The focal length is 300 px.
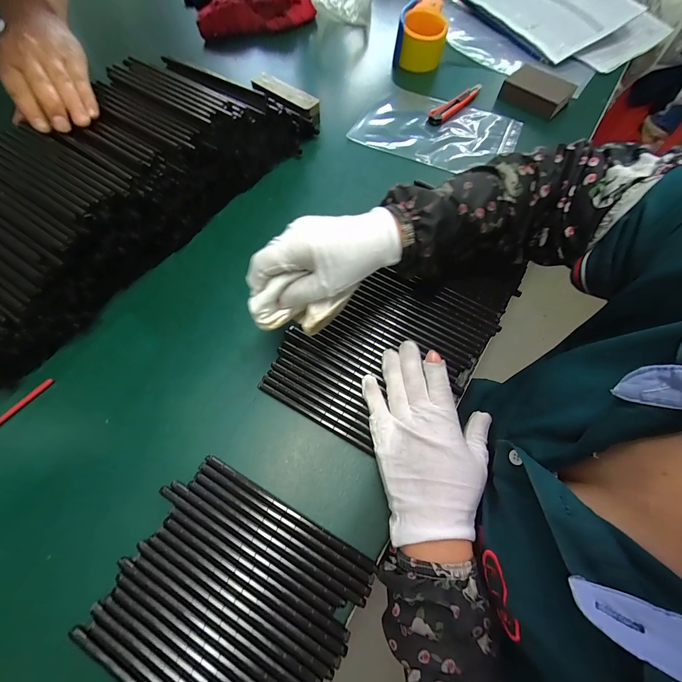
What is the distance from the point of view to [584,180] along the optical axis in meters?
0.239

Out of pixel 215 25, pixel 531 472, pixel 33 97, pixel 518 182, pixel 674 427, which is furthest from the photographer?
pixel 215 25

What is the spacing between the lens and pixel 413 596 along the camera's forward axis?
0.207 m

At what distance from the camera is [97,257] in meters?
0.309

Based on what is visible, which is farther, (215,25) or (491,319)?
(215,25)

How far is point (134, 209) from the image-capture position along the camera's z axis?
1.010 feet

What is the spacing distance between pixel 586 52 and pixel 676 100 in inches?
43.80

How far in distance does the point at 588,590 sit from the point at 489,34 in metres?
0.871

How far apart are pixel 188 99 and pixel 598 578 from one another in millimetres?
556

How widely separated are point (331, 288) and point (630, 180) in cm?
22.7

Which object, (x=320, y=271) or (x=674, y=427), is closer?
(x=674, y=427)

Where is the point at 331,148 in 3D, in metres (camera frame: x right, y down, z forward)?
(-0.016, -0.301, 0.472)

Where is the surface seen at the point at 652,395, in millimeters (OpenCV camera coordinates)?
(166, 29, 161)

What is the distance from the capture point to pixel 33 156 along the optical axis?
313 millimetres

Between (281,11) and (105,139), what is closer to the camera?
(105,139)

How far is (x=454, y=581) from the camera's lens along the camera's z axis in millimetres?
207

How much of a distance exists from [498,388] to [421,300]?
0.268 meters

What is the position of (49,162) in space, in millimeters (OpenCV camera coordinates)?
(-299, -184, 311)

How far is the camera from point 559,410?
21.6 centimetres

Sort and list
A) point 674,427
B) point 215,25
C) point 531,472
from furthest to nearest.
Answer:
1. point 215,25
2. point 531,472
3. point 674,427

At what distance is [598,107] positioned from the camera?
52.7 cm

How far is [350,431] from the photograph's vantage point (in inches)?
11.33

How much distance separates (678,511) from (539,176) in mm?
237
